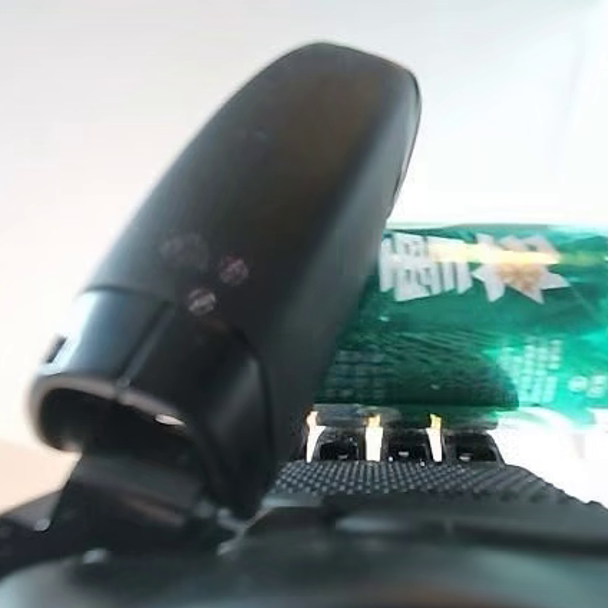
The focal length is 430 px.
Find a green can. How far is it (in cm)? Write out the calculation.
Pixel: (574, 326)
Edges: (565, 423), (571, 227)
Span in pixels = sqrt((571 - 565)**2 + (423 - 227)**2) = 196 px
Real span ~ 5.1 cm
Depth = focal length * real span / span in pixels = 430 * 5.1 / 196 = 11.2 cm
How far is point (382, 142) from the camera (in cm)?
7.8
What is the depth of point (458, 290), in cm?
10.3
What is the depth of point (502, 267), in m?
0.10
